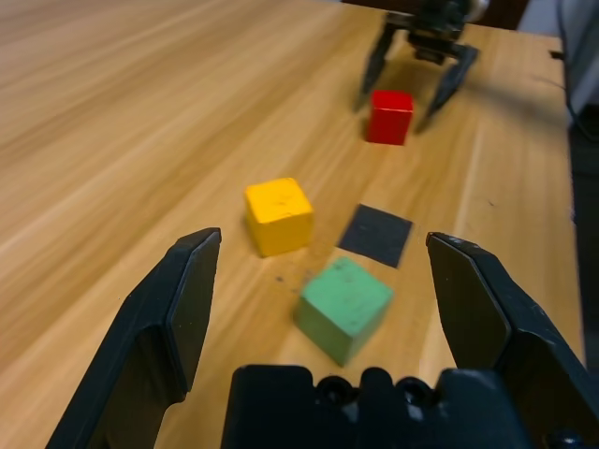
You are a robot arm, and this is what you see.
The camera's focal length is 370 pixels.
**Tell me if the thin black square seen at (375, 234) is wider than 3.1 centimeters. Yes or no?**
yes

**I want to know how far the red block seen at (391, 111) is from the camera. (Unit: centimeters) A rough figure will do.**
The depth is 36 centimeters.

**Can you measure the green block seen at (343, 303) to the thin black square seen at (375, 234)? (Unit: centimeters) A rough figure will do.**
It comes to 10 centimeters.

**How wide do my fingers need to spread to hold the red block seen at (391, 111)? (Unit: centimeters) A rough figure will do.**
Maybe 4 centimeters.

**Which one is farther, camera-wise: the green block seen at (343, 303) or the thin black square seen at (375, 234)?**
The thin black square is further away.

